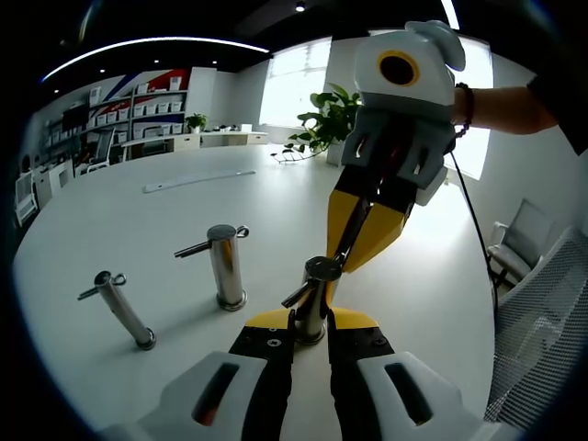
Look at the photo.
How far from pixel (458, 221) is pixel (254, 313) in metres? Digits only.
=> 0.568
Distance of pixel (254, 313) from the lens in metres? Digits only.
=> 0.135
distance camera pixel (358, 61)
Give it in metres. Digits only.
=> 0.095
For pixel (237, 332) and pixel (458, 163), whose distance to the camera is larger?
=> pixel (458, 163)
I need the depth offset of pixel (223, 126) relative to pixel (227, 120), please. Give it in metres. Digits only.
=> -1.451
